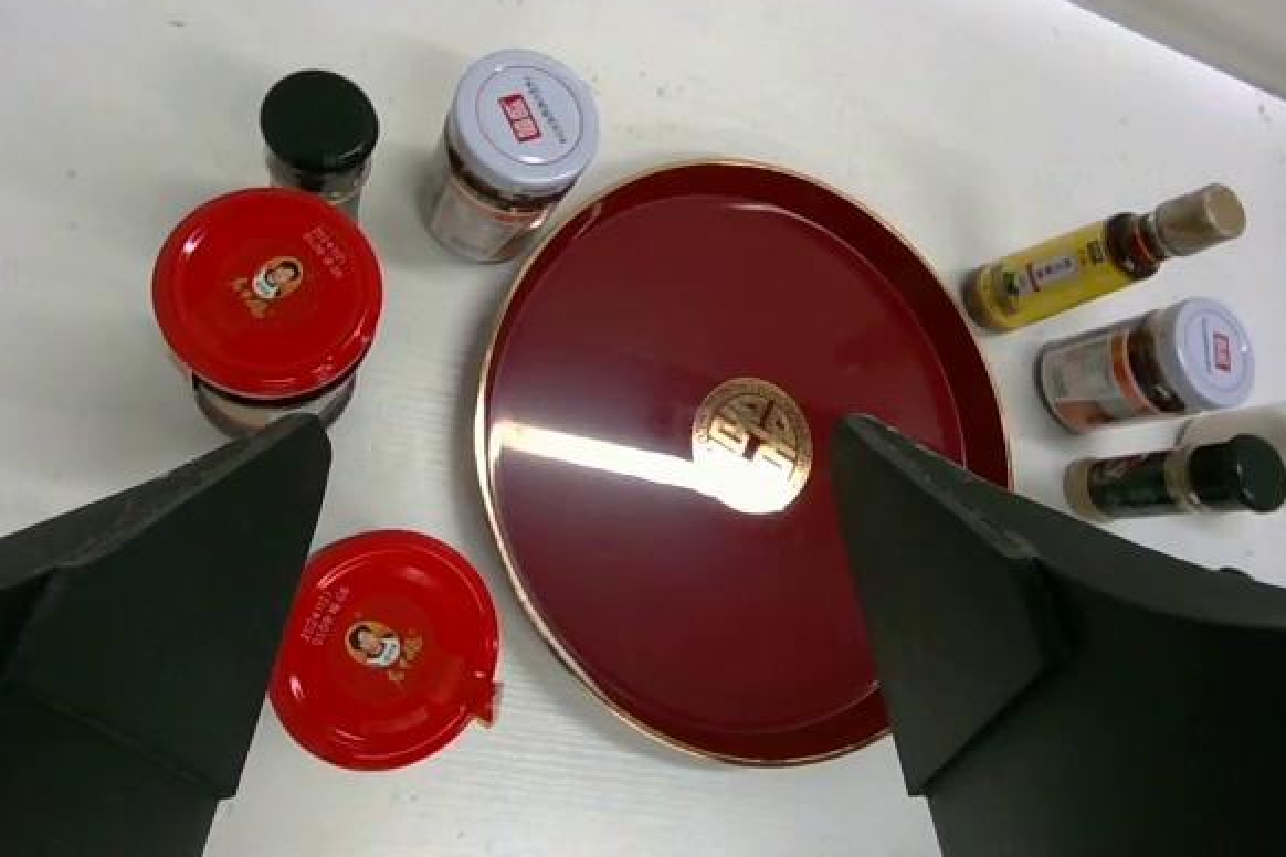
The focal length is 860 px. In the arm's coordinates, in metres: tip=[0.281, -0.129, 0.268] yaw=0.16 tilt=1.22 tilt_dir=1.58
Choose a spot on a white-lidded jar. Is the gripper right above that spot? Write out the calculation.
White-lidded jar: at (515, 151)
Where the gripper would land: (377, 542)
Offset right in the image ≈ 0.031 m
Offset up in the image ≈ 0.146 m
Image right, in the arm's axes = (cos(yaw), sin(yaw)) = (cos(0.16), sin(0.16)) = (0.987, 0.159)
Image up, in the arm's axes = (-sin(yaw), cos(yaw)) = (-0.159, 0.987)
Move = offset right * image right + offset up * image up = 0.031 * (0.987, 0.159) + 0.146 * (-0.159, 0.987) = (0.007, 0.149) m
Target = tip + move = (0.281, -0.129) + (0.007, 0.149) = (0.288, 0.020) m
Length of the move = sqrt(0.007^2 + 0.149^2) = 0.149 m
Lined up (within 0.02 m)? 0.149 >= 0.02, so no
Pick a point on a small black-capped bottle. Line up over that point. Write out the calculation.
Small black-capped bottle: at (321, 129)
Where the gripper would land: (377, 542)
Offset right in the image ≈ -0.044 m
Offset up in the image ≈ 0.136 m
Image right, in the arm's axes = (cos(yaw), sin(yaw)) = (cos(0.16), sin(0.16)) = (0.987, 0.159)
Image up, in the arm's axes = (-sin(yaw), cos(yaw)) = (-0.159, 0.987)
Move = offset right * image right + offset up * image up = -0.044 * (0.987, 0.159) + 0.136 * (-0.159, 0.987) = (-0.065, 0.127) m
Target = tip + move = (0.281, -0.129) + (-0.065, 0.127) = (0.216, -0.002) m
Length of the move = sqrt((-0.065)^2 + 0.127^2) = 0.143 m
Lined up before the move (within 0.02 m)? 0.143 >= 0.02, so no
